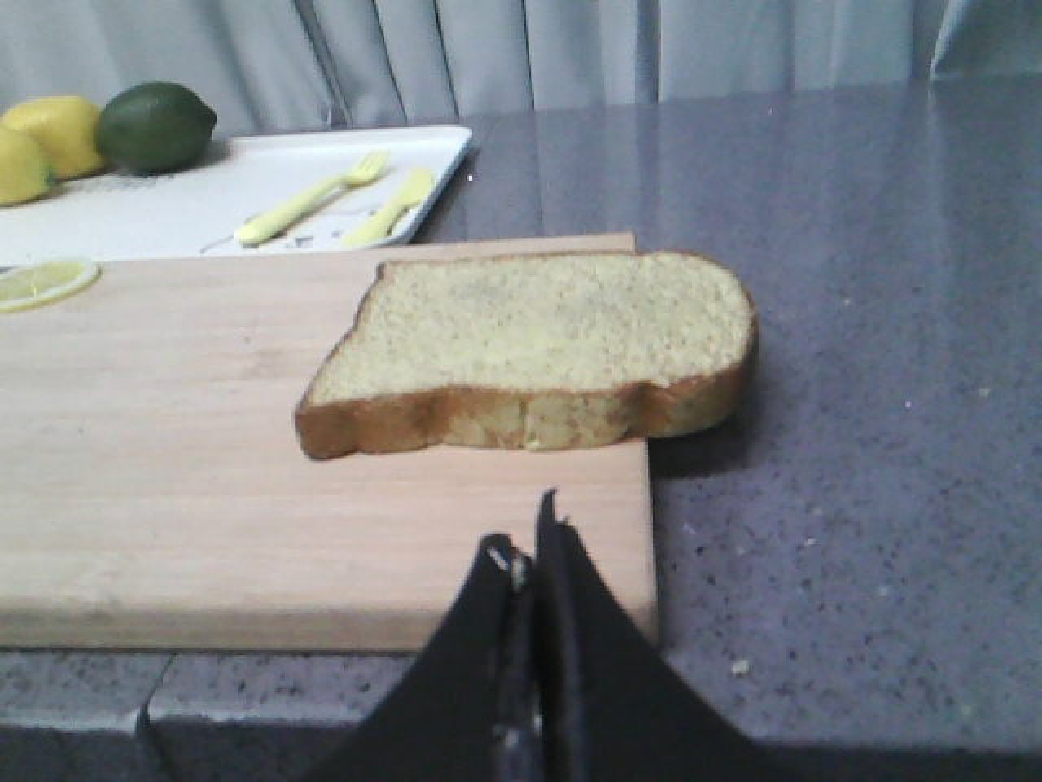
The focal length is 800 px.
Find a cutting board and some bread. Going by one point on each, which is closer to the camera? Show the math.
Cutting board: at (171, 522), depth ≈ 22.8 cm
Bread: at (570, 349), depth ≈ 25.7 cm
Depths: 22.8 < 25.7
Closer: cutting board
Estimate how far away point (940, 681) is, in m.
0.178
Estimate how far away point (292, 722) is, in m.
0.185
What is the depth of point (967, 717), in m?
0.169
